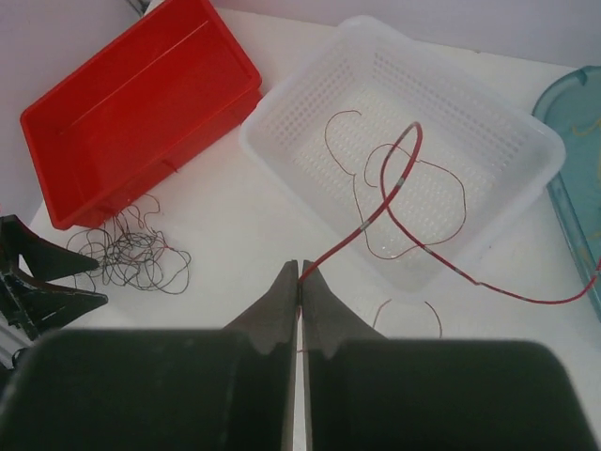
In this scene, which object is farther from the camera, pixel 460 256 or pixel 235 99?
pixel 235 99

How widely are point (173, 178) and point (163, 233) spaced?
0.103 meters

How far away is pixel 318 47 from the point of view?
1.748 ft

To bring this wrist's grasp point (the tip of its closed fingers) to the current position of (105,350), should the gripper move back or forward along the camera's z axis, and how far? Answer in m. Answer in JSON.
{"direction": "back", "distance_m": 0.116}

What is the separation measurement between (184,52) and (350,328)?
80.8 cm

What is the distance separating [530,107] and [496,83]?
6.3cm

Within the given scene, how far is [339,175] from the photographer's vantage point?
1.903 feet

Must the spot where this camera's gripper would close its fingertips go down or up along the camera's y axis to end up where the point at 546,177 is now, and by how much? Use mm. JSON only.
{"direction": "up", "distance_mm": 77}

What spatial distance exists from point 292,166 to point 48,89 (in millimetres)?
567

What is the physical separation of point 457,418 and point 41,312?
0.505 meters

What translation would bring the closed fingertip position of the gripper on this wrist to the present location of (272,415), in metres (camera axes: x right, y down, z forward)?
(-0.003, 0.013, -0.089)

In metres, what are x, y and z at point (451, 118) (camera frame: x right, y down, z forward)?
(0.213, -0.159, 0.518)

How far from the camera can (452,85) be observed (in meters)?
0.485

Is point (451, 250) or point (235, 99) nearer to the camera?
point (451, 250)

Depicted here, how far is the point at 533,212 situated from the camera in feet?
1.621

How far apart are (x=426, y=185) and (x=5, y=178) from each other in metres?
0.815

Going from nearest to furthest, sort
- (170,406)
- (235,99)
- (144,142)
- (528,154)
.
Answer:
(170,406) < (528,154) < (235,99) < (144,142)

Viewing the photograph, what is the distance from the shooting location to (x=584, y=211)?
43.1 cm

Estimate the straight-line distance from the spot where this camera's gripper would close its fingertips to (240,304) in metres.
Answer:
0.446

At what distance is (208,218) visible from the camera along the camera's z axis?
2.070 feet

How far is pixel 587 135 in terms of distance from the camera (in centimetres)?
48.5

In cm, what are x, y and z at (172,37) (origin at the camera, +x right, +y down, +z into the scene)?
(-26.1, -39.0, 73.3)

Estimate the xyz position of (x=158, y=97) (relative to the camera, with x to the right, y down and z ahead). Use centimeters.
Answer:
(-28.9, -26.9, 73.4)

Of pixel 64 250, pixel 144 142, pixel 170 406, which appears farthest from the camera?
pixel 144 142

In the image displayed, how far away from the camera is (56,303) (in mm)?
423

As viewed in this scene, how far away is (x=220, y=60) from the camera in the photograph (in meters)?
0.713

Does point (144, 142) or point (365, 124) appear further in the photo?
point (144, 142)
